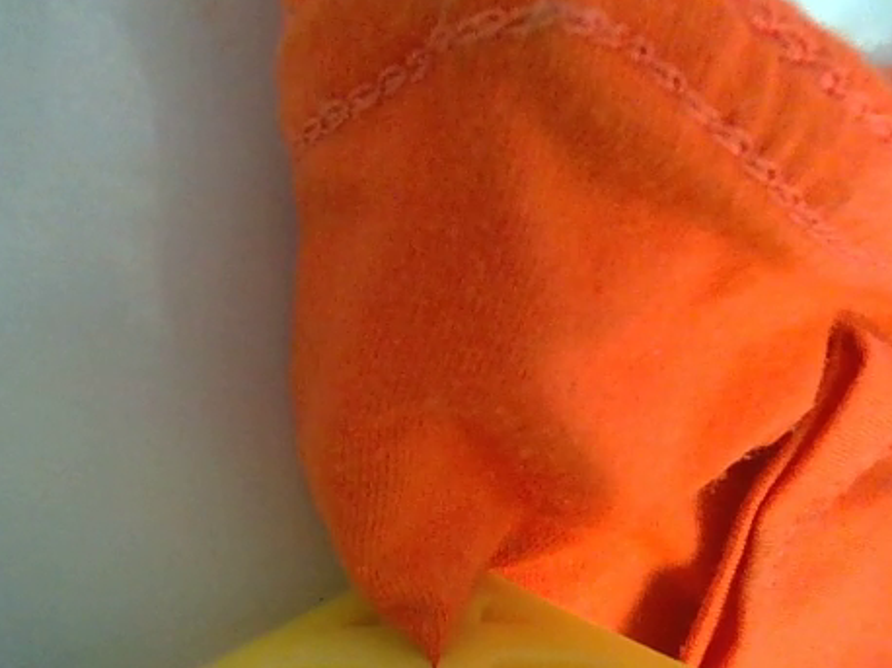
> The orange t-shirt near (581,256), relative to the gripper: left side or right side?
right
